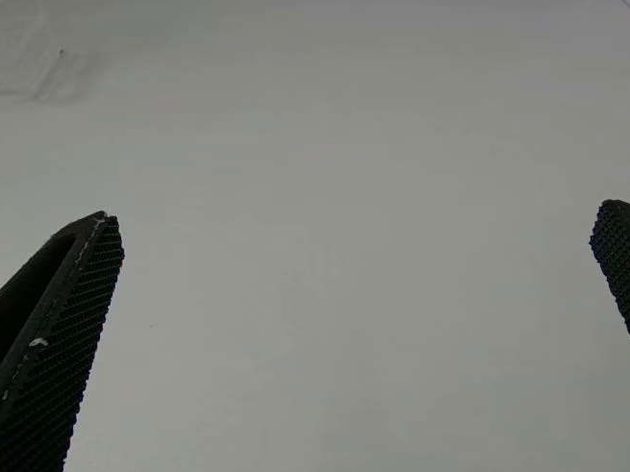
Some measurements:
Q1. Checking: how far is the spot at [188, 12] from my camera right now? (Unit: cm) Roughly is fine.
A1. About 61 cm.

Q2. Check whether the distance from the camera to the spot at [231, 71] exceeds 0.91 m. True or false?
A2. False.

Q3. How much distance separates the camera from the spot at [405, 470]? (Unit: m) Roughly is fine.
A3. About 0.25 m.

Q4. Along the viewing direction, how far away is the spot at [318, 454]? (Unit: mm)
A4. About 255 mm.

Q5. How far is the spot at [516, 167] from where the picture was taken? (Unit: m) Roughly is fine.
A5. About 0.39 m.

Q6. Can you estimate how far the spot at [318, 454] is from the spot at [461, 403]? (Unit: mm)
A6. About 65 mm.

